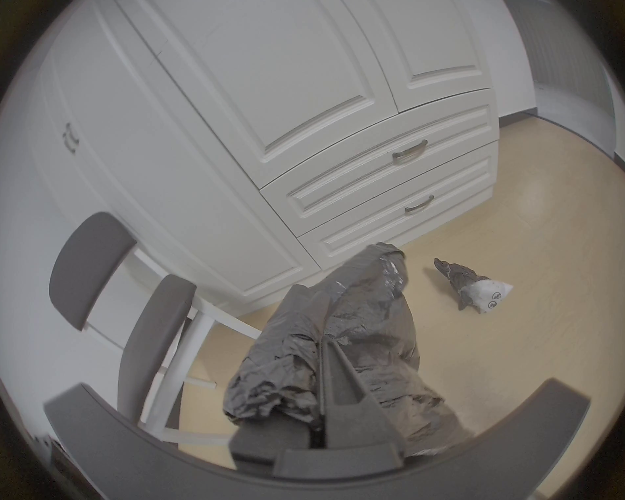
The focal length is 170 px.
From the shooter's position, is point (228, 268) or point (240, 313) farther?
point (240, 313)

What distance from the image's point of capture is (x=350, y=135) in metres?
0.35

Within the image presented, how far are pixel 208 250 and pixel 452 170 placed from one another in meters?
0.83

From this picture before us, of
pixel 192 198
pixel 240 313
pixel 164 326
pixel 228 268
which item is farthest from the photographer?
pixel 240 313

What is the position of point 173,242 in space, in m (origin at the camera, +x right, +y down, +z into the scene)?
(-0.466, -0.024, 0.474)

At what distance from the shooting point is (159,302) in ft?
1.10

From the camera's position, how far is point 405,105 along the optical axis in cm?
30.0

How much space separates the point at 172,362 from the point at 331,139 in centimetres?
57.9

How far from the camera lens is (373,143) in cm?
36.1

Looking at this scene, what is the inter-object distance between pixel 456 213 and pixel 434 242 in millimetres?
159

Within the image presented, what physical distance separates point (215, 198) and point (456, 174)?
0.73 metres

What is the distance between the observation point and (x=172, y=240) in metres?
0.47

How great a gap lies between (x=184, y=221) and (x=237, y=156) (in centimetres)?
26.4

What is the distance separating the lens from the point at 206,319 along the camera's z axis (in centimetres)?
30.9

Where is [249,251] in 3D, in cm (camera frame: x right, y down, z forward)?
(-20.4, 0.4, 53.8)

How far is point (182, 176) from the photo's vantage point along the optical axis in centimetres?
35.2

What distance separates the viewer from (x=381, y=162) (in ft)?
1.29

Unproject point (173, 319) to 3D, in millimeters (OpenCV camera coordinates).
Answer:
(-251, 126, 240)

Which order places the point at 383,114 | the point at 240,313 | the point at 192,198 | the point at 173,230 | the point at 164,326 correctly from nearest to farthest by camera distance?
the point at 164,326 < the point at 383,114 < the point at 192,198 < the point at 173,230 < the point at 240,313

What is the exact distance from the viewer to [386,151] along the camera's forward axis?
1.231 feet

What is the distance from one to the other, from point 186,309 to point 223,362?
618 millimetres

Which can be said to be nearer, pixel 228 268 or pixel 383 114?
pixel 383 114

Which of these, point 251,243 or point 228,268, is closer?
point 251,243
